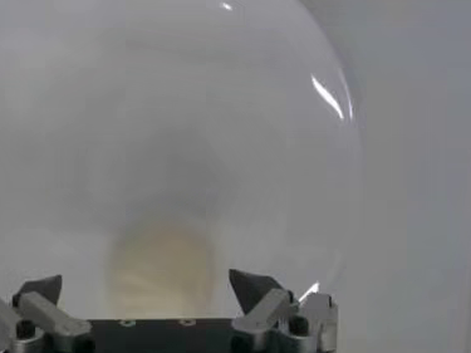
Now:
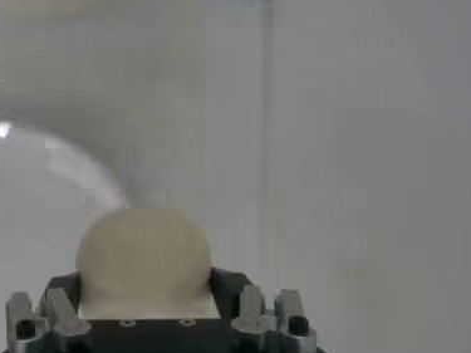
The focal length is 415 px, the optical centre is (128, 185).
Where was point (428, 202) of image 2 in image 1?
out of view
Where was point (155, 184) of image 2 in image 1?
[362, 57]
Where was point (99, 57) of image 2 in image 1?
out of view
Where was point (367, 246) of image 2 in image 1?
out of view
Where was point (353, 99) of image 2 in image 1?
out of view
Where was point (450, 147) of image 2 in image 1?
out of view
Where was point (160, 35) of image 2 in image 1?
out of view
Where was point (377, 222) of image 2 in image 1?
out of view
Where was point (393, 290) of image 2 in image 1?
out of view
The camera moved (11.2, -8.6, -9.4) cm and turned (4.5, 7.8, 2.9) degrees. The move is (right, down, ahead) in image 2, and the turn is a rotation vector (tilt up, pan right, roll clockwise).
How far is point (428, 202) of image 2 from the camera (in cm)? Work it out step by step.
Match in image 1: out of view, so can't triangulate
Depth ≈ 34.1 cm
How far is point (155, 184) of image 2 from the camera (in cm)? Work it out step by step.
Match in image 1: (362, 57)
Lens distortion: small
With the camera's turn undone = (362, 57) rotated by (-4.5, -7.8, -2.9) degrees = (283, 89)
Parallax in x = 283 - 155 = 128 px
Pixels from centre = 283 - 128 = 155 px
Depth = (focal length · move right - pixels from centre · move ahead) / parallax = (415 · 11.2 - 155 · (-9.4)) / 128 = (4648 - (-1457)) / 128 = 6105 / 128 = 47.7 cm
